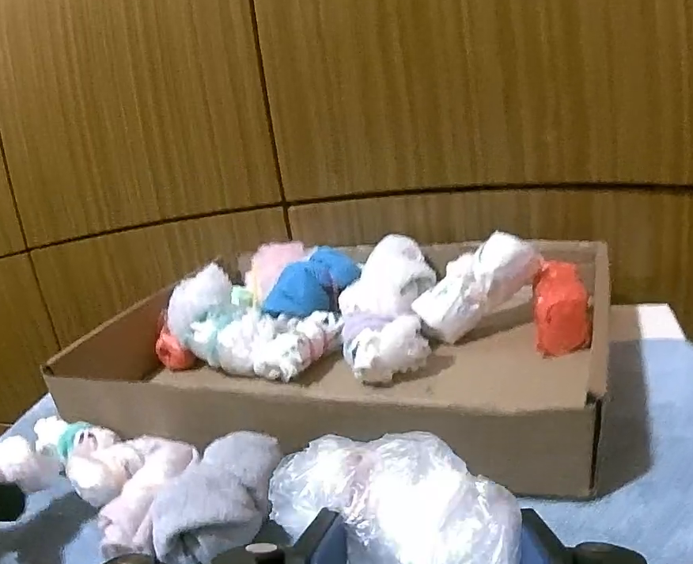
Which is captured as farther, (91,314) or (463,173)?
(91,314)

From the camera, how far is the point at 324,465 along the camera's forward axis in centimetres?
14.3

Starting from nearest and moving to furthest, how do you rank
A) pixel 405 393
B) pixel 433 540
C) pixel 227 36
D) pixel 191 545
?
pixel 433 540 → pixel 191 545 → pixel 405 393 → pixel 227 36

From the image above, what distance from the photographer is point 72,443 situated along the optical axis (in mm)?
253

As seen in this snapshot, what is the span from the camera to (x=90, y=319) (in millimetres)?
543

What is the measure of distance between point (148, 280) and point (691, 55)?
45.2 centimetres

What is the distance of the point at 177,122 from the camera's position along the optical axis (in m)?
0.44

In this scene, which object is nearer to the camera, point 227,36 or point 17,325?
point 227,36

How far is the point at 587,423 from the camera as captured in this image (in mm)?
179

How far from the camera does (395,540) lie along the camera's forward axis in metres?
0.11

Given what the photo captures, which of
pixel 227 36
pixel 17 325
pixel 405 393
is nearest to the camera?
pixel 405 393

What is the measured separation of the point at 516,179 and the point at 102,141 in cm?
33.6

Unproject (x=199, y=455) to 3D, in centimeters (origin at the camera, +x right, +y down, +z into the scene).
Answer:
(-6.9, 7.6, 25.7)

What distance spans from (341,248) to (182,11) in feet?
0.73

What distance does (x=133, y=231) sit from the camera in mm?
488

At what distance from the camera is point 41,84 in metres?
0.47

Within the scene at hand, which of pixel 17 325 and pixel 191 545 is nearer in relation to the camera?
pixel 191 545

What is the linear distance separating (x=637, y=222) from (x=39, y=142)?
1.651 feet

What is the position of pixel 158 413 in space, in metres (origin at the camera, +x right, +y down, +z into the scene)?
(-0.087, 0.057, 0.257)

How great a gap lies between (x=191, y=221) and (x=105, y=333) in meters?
0.15

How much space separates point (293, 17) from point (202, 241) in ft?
0.62

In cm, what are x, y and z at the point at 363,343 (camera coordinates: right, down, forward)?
(0.9, 3.1, 30.2)

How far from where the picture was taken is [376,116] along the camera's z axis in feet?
1.28
